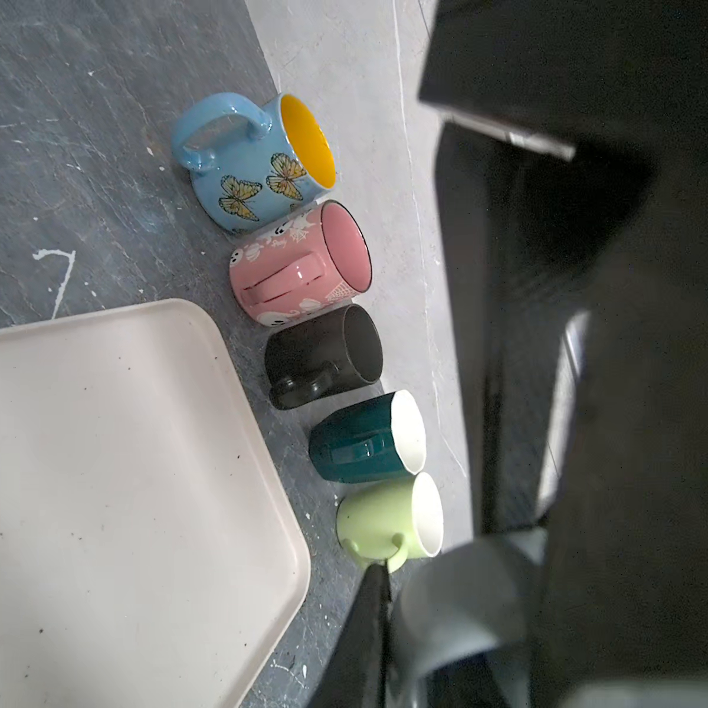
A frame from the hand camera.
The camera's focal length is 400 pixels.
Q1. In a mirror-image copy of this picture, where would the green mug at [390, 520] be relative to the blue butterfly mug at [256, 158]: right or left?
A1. left

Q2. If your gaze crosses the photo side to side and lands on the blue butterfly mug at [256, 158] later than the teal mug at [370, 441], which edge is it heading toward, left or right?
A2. left

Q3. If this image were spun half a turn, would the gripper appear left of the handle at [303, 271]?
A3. yes

